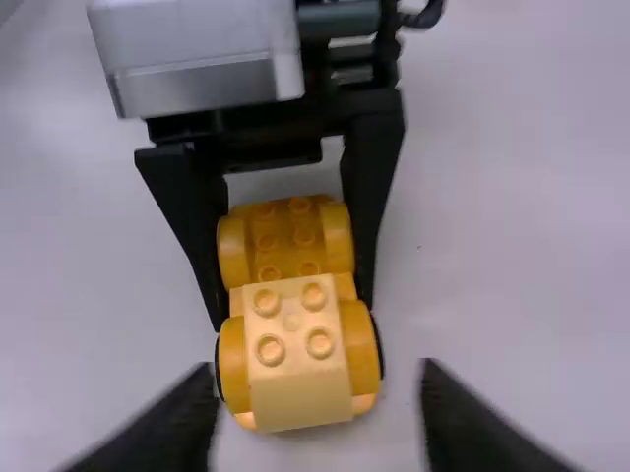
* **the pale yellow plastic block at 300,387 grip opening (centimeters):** 3.2
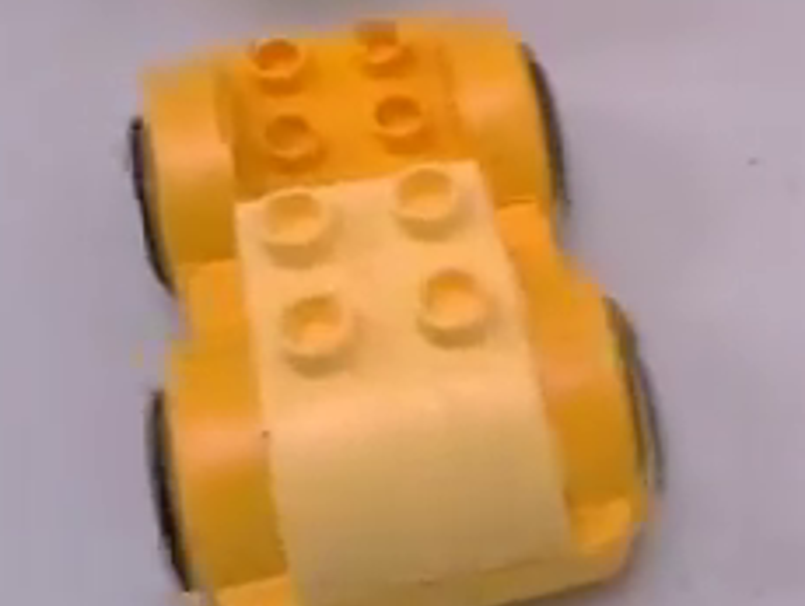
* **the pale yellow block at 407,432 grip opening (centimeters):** 3.0
